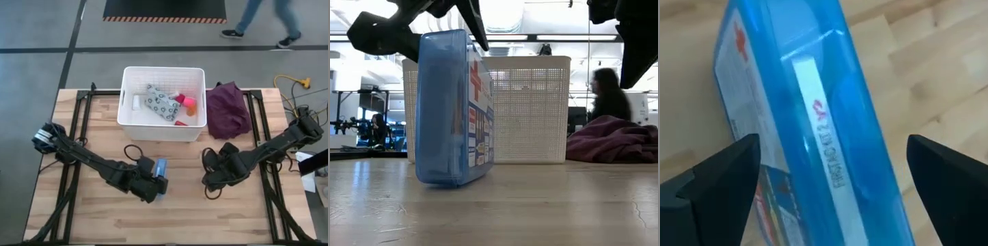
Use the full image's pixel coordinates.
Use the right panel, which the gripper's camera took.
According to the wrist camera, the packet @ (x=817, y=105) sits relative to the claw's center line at 1.9 cm up.
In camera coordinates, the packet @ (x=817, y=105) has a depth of 9.9 cm.
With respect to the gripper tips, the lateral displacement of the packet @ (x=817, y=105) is 0.8 cm left.
